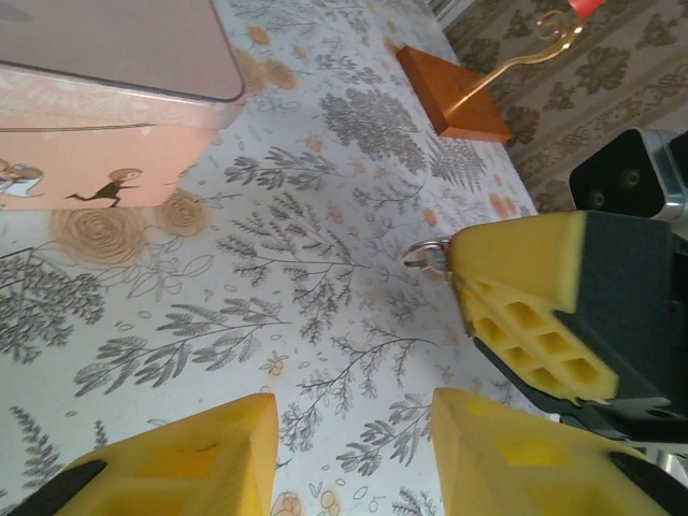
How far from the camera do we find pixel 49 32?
0.410 feet

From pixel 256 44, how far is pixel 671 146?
0.296m

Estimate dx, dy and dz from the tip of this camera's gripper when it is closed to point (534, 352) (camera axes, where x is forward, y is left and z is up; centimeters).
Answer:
(3.6, -5.7, 0.5)

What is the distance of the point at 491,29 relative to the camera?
0.706m

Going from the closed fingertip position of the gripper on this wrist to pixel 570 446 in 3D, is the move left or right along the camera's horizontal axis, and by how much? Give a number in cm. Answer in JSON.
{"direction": "right", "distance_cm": 3.3}

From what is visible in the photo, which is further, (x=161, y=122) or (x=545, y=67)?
(x=545, y=67)

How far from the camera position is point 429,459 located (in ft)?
0.899

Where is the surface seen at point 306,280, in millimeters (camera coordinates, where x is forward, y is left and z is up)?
(269, 26, -14)

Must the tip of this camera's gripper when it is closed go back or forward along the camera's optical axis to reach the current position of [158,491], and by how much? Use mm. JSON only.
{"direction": "back", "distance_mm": 34}

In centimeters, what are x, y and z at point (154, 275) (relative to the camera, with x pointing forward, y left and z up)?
(20.4, 9.5, -0.8)

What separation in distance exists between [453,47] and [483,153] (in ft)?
0.949

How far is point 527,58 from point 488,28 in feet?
0.777

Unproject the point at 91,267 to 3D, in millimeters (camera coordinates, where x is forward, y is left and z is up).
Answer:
(186, 115, -4)

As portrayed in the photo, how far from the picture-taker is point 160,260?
8.24 inches

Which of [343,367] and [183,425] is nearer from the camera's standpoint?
[183,425]

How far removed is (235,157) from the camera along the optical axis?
0.272 m

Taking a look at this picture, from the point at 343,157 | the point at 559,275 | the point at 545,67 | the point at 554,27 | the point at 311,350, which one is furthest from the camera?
the point at 545,67

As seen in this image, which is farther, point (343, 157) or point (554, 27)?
point (554, 27)

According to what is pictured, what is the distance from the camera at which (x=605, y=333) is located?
11.1 cm

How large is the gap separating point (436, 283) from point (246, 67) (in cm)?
23.4

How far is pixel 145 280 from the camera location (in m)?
0.200

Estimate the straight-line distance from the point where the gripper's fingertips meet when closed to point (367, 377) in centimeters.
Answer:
17.9

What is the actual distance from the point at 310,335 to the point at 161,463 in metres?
0.182

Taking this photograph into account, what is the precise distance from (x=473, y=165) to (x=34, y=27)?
49.3 cm

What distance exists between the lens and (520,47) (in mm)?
678

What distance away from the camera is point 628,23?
581 millimetres

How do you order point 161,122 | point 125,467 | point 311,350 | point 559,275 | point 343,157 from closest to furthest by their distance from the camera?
point 125,467 → point 559,275 → point 161,122 → point 311,350 → point 343,157
